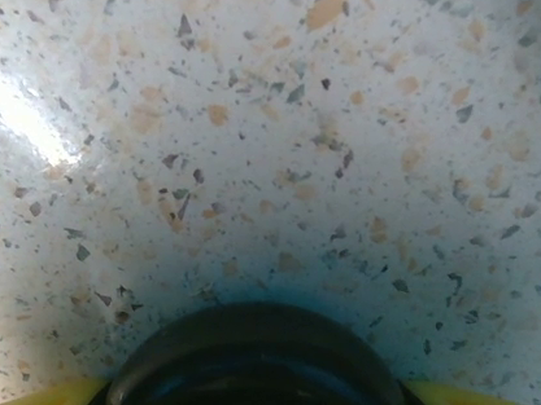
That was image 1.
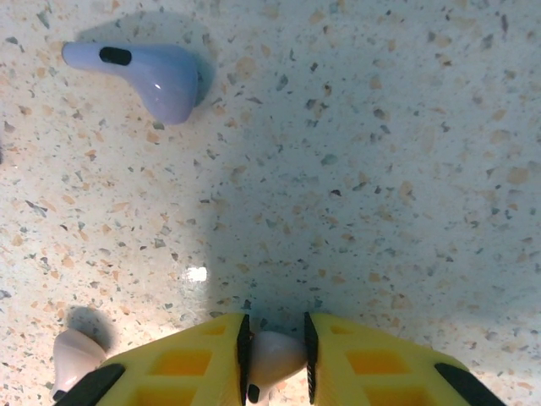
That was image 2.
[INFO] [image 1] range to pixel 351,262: 8.1 centimetres
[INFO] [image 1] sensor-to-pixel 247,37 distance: 6.9 centimetres
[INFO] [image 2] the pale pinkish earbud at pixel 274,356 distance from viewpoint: 8.4 centimetres
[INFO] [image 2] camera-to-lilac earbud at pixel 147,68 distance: 6.5 centimetres
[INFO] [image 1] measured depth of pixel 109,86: 7.0 centimetres
